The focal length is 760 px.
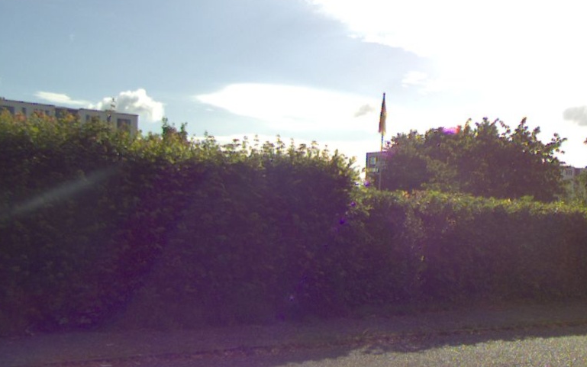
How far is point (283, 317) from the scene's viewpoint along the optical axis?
33.5 feet

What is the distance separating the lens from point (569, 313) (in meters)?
12.7

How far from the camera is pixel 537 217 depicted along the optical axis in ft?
47.3

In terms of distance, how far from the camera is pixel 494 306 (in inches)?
511

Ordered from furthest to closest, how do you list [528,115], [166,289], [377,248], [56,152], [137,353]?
1. [528,115]
2. [377,248]
3. [166,289]
4. [56,152]
5. [137,353]

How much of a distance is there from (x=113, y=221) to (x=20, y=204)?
116 centimetres

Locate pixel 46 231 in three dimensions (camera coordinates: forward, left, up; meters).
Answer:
(8.52, 2.75, -0.52)

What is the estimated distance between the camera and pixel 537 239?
47.0 feet

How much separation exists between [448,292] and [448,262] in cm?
54

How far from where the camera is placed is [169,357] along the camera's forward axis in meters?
7.64

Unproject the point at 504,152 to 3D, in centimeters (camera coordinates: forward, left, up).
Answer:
(3095, -862, 120)

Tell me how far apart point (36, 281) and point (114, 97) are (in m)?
2.50

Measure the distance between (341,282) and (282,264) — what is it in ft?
3.34

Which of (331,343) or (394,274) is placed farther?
(394,274)

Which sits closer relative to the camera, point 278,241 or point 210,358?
point 210,358

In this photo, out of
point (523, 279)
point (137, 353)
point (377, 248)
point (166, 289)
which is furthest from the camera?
point (523, 279)

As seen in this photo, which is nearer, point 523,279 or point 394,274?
point 394,274

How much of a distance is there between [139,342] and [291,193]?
357cm

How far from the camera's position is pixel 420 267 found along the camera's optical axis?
1347 centimetres

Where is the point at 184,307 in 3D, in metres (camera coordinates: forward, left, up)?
(9.47, 1.37, -1.50)

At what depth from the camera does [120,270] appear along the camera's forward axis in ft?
30.0

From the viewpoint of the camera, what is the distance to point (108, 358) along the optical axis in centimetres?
724

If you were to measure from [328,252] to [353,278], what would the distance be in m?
0.65
